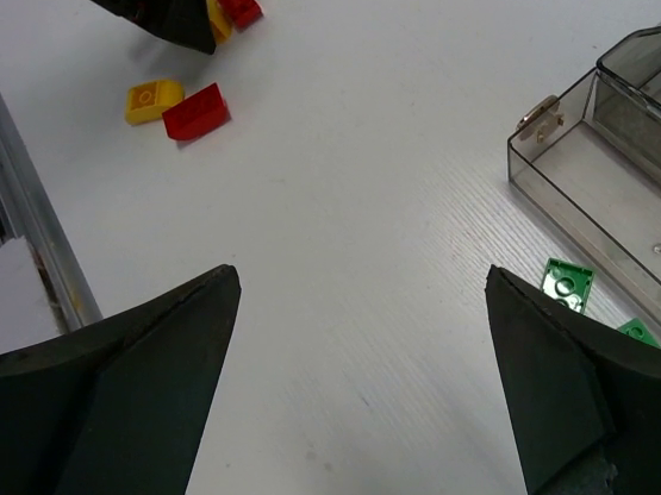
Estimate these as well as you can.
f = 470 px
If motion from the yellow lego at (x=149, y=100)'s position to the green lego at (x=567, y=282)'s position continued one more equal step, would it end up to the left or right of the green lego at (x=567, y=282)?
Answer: Right.
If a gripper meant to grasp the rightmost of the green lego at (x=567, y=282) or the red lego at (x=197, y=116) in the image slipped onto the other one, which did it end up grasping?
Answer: The red lego.
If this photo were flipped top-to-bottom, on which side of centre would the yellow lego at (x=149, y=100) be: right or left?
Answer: Left.
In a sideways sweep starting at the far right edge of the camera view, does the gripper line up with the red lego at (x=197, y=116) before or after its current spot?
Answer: After.
